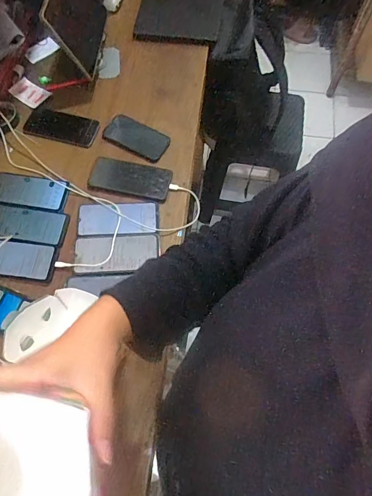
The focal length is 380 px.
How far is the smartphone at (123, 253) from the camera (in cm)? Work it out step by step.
Edge pixels: (74, 256), (159, 252)
True span parallel to the image plane ≈ 16.6 cm
Span in the image = √((159 - 74)² + (256 - 252)²) = 85 px
Distance = focal length · true span / span in the image = 380 · 16.6 / 85 = 74.2 cm
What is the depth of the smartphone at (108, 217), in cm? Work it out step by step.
Edge pixels: (78, 221), (158, 217)
True span parallel to the image plane ≈ 16.3 cm
Span in the image = √((158 - 78)² + (221 - 217)²) = 80 px
Distance = focal length · true span / span in the image = 380 · 16.3 / 80 = 77.4 cm
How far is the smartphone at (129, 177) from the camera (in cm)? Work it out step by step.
Edge pixels: (90, 172), (169, 187)
True span parallel to the image plane ≈ 17.2 cm
Span in the image = √((169 - 90)² + (187 - 172)²) = 80 px
Distance = focal length · true span / span in the image = 380 · 17.2 / 80 = 81.7 cm
